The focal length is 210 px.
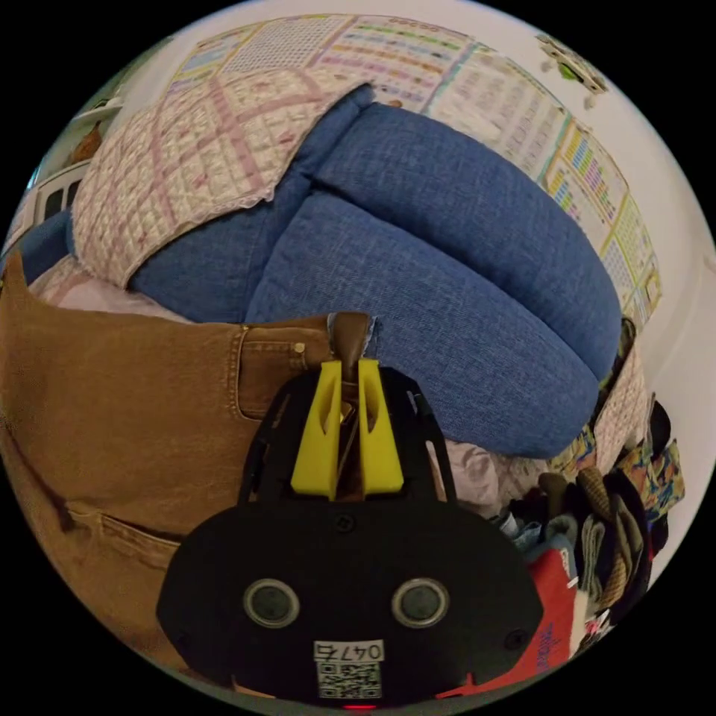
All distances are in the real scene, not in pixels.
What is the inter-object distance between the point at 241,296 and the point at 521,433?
1089mm

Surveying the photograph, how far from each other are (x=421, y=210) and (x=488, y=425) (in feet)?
2.264

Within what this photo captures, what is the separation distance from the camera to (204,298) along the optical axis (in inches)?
21.30

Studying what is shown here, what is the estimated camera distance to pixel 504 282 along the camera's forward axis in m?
0.529

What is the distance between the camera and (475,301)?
51.2cm

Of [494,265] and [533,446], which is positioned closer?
[494,265]

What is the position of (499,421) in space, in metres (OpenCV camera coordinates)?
(0.472, 0.196, 0.606)

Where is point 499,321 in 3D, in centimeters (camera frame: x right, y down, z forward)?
(40.6, -12.3, 52.8)

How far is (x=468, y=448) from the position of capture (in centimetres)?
67.9

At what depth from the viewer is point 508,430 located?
622 millimetres

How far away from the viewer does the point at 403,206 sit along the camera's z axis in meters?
0.456

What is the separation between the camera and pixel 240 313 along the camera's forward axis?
0.603 metres

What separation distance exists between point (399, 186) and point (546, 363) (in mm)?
723

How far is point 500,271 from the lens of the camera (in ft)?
1.667

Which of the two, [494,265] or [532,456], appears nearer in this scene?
[494,265]

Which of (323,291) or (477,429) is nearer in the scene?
(323,291)

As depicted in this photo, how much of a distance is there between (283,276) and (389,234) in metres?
0.297

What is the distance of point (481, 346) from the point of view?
0.527m

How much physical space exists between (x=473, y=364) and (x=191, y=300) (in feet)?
2.928

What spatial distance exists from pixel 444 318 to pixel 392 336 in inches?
5.69

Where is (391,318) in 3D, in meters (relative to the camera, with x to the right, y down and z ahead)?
(0.073, -0.107, 0.488)
